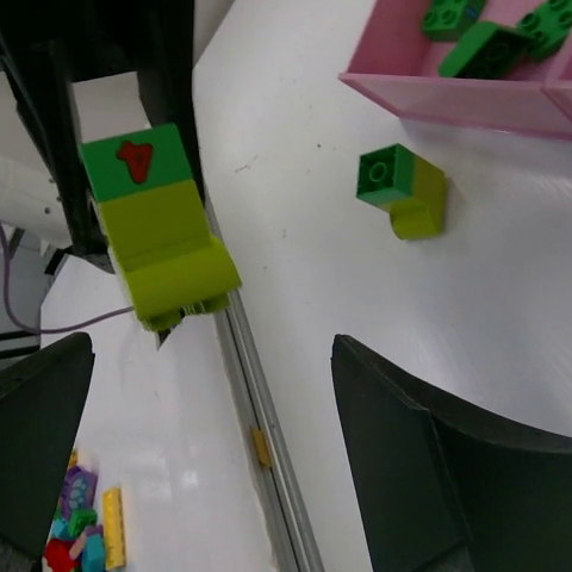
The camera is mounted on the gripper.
approach-axis distance from the jaw tips to the pink bin seen at (457, 93): 18.0 centimetres
L/R of the pink bin seen at (457, 93) w.r.t. gripper: Right
